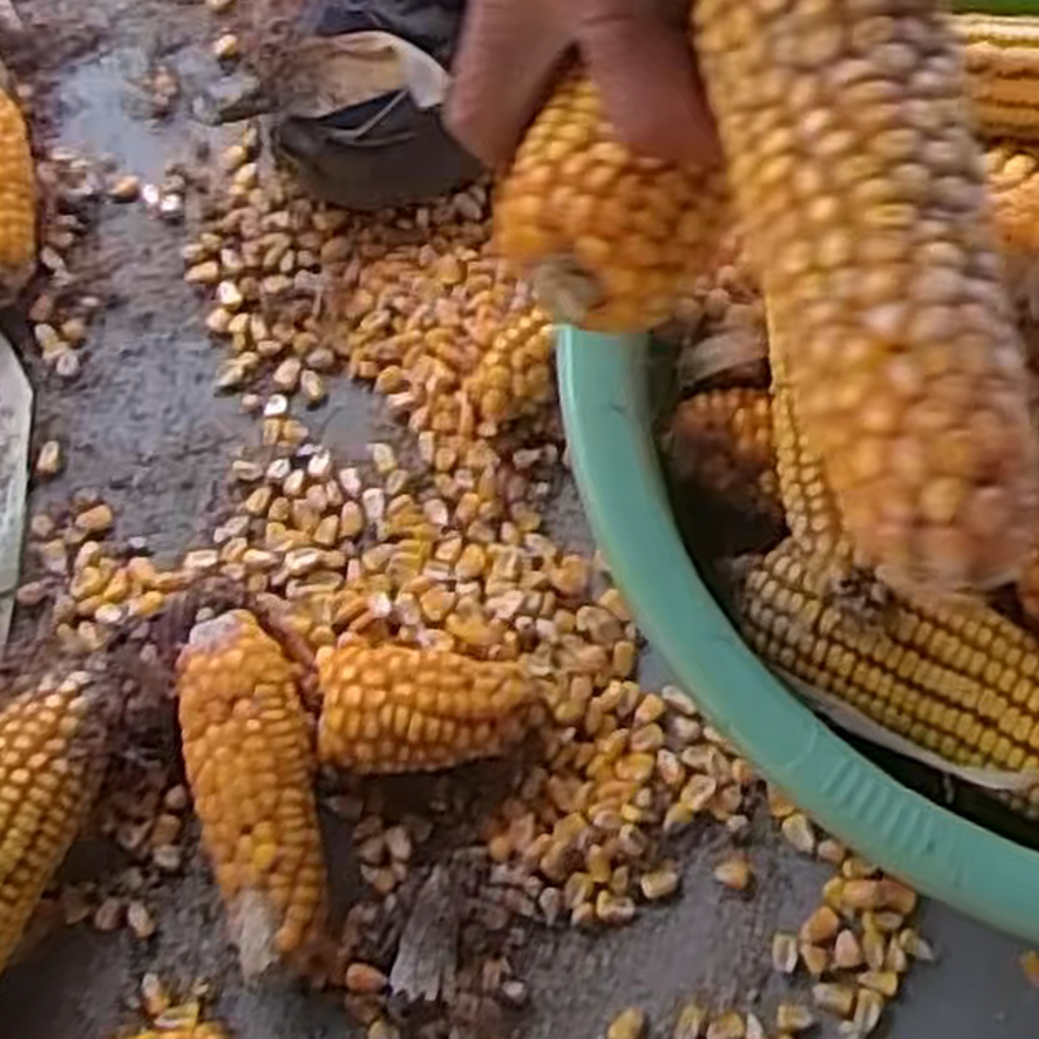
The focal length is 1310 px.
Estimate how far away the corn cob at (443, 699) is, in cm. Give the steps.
Edges: (319, 707), (543, 707)
Actual size ≈ 7.5 cm
Size in pixels = 543 - 319 = 224 px
Depth = focal length · actual size / size in pixels = 1310 · 7.5 / 224 = 43.9 cm
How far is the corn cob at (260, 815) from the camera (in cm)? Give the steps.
Edges: (231, 610), (276, 966)
Actual size ≈ 11.8 cm
Size in pixels = √((276 - 231)² + (966 - 610)²) = 359 px
Depth = focal length · actual size / size in pixels = 1310 · 11.8 / 359 = 43.1 cm
